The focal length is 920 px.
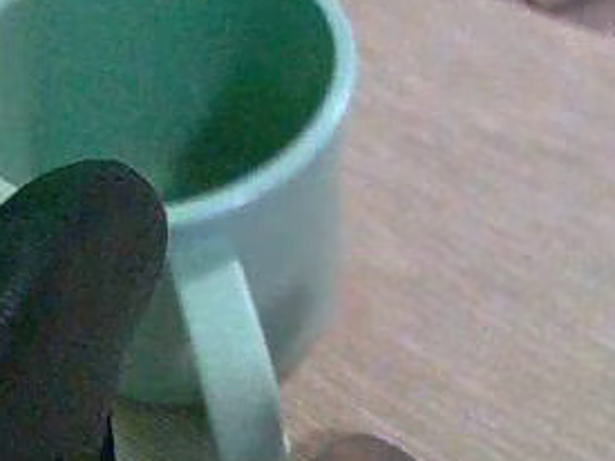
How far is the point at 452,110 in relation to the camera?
29.4 centimetres

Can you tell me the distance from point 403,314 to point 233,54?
0.275 ft

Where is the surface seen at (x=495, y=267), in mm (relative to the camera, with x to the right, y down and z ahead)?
(53, 10, 256)

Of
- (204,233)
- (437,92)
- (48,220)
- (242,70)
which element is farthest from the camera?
(437,92)

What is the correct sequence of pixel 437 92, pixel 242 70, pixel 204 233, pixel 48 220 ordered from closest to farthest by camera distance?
pixel 48 220, pixel 204 233, pixel 242 70, pixel 437 92

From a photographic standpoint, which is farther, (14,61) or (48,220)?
(14,61)

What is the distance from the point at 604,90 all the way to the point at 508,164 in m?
0.049

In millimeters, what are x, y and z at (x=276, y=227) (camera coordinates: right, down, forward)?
(-6, -1, 182)

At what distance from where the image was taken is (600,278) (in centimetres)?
25.2

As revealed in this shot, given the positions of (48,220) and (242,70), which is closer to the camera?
(48,220)

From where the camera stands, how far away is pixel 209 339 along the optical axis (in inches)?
6.26

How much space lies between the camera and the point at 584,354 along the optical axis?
9.36 inches

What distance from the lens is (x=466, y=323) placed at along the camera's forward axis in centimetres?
24.6

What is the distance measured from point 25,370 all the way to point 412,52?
0.258m

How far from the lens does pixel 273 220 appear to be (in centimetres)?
17.9

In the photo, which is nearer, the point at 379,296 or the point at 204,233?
the point at 204,233

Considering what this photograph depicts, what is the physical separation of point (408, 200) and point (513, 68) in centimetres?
6.8

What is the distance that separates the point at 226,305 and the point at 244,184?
0.023 meters

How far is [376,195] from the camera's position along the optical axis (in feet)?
0.900

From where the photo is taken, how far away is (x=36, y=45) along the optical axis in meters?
0.206

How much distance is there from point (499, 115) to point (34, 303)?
0.237m

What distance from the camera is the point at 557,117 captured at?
289mm

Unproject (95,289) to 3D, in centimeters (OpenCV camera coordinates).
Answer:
(-1.9, 0.5, 8.3)
